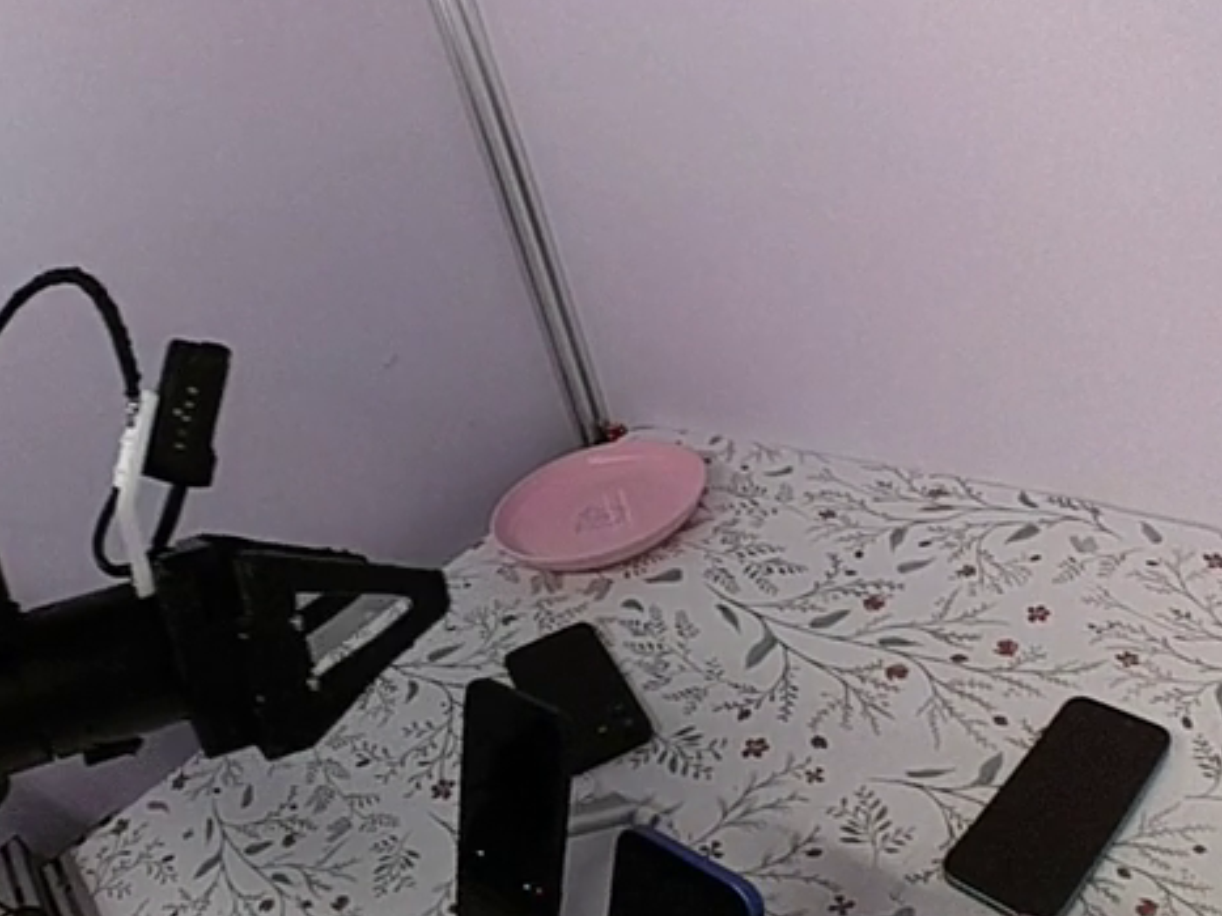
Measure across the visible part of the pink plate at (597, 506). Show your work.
Real size ≈ 19.9 cm
Opposite edges: (492, 533), (706, 480)
Apparent size = √((706 - 492)² + (533 - 480)²) = 220 px
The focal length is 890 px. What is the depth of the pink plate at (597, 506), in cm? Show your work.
Depth = focal length × real size / apparent size = 890 × 19.9 / 220 = 80.5 cm
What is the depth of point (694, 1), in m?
0.61
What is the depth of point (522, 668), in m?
0.65
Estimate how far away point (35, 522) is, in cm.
63.1
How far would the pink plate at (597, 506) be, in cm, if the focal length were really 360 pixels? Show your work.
Depth = focal length × real size / apparent size = 360 × 19.9 / 220 = 32.6 cm
